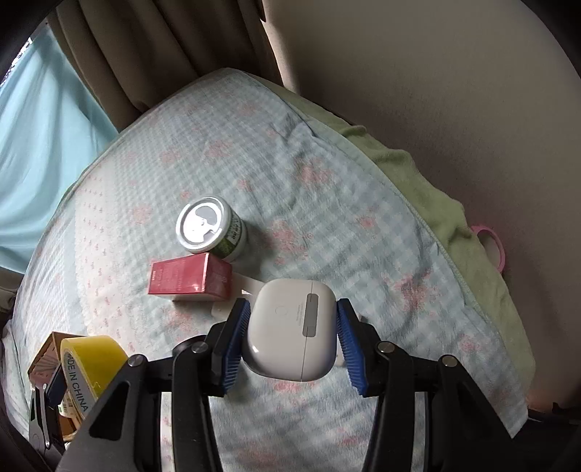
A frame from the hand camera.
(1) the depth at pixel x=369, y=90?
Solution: That's 0.369 meters.
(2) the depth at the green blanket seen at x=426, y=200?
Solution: That's 0.234 meters.
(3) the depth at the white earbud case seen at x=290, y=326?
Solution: That's 0.095 meters.
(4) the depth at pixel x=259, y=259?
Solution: That's 0.241 meters.
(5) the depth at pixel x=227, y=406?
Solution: That's 0.197 meters.
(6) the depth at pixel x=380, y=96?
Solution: That's 0.356 meters.
